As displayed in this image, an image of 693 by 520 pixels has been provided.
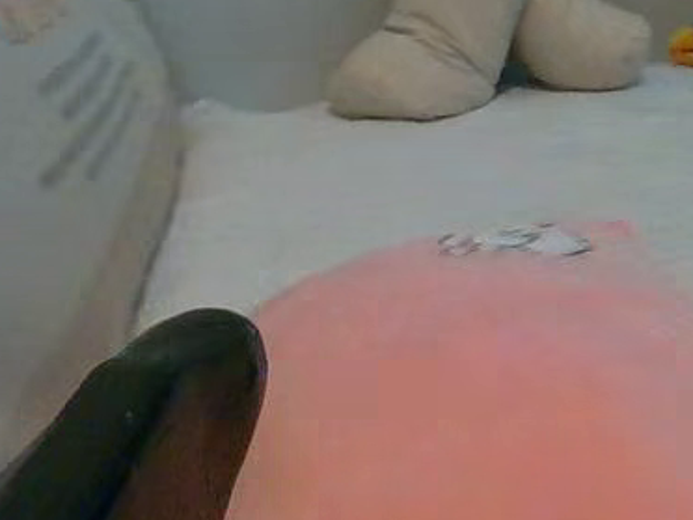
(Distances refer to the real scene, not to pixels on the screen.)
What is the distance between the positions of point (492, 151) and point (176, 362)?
820 millimetres

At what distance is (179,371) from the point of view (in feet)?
0.27

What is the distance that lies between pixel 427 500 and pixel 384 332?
0.322 ft

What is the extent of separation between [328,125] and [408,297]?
76.2 centimetres

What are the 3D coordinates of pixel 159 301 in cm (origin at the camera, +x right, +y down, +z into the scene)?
(-14.1, 3.2, 61.1)

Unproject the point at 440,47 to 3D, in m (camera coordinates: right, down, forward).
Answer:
(0.130, -0.289, 1.045)

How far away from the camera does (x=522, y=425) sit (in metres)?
0.22

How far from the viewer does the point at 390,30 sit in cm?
108.9

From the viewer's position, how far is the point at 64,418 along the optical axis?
0.249 feet

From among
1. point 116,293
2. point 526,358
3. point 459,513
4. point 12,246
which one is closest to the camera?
point 459,513

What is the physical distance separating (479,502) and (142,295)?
46.7 centimetres

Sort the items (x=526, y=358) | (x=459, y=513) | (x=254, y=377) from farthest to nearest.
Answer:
(x=526, y=358)
(x=459, y=513)
(x=254, y=377)

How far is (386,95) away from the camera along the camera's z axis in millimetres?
1029

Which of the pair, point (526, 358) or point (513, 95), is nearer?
point (526, 358)

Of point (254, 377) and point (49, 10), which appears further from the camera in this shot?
point (49, 10)

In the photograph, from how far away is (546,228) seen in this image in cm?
38.8

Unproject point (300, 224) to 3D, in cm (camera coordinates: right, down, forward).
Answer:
(-4.1, -3.2, 73.7)

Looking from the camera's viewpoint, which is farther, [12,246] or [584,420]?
[12,246]

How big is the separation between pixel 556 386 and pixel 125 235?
448mm

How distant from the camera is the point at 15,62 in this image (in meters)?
0.53

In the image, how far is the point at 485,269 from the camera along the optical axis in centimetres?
33.5

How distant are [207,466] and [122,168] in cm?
61.5

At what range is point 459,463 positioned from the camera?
21.5 cm
